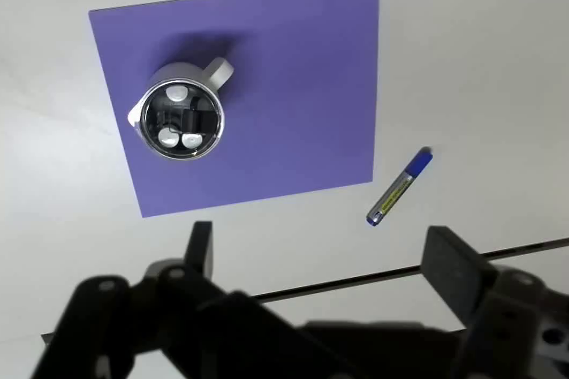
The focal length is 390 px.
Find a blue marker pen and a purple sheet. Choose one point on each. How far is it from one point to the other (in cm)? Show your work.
Blue marker pen: pixel (407, 176), depth: about 56.1 cm
Purple sheet: pixel (298, 43), depth: about 46.6 cm
Difference across the image: about 22.9 cm
Depth difference = 56.1 - 46.6 = 9.5 cm
Straight-line distance = sqrt(difference across the image^2 + depth difference^2) = sqrt(22.9^2 + 9.5^2) = 24.8 cm
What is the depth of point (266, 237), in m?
0.586
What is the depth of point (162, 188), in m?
0.526
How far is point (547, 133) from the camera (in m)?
0.576
